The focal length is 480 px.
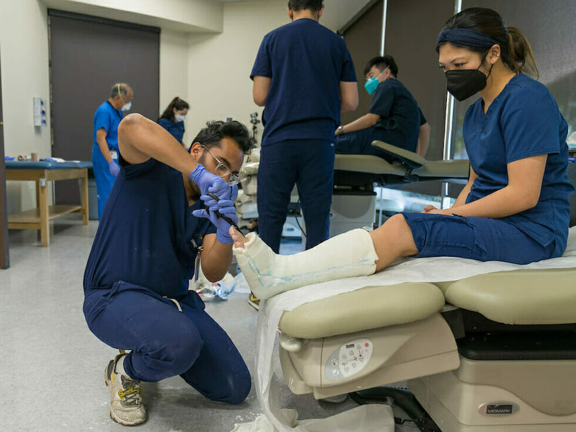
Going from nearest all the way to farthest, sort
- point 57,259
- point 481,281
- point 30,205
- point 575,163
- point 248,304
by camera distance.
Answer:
point 481,281
point 575,163
point 248,304
point 57,259
point 30,205

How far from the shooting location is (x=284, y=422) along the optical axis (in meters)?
1.13

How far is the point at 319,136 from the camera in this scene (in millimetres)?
2032

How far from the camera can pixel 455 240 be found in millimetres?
1211

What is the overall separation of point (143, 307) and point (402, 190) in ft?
16.9

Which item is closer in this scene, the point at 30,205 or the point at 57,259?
the point at 57,259

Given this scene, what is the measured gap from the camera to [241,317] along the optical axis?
2.18 m

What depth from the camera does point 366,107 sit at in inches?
262

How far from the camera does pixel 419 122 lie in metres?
2.86

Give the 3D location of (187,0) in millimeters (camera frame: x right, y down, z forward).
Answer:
(-1310, -2806, 6150)

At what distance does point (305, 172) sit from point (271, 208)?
8.3 inches

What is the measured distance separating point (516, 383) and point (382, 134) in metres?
1.94

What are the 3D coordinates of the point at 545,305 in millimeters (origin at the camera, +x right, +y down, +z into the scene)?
(526, 183, 988)

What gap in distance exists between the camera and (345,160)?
100 inches

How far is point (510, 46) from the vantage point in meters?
1.30

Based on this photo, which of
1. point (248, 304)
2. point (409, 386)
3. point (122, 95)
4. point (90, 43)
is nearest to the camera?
point (409, 386)

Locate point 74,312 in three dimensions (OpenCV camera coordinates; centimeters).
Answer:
(-98, 44, 216)

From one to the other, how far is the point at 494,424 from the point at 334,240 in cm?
54

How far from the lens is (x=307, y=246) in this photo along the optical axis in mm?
2261

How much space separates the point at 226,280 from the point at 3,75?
3237 mm

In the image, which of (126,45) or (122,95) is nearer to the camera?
(122,95)

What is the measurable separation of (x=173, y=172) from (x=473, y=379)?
0.94m

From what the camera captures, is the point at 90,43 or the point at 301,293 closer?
the point at 301,293
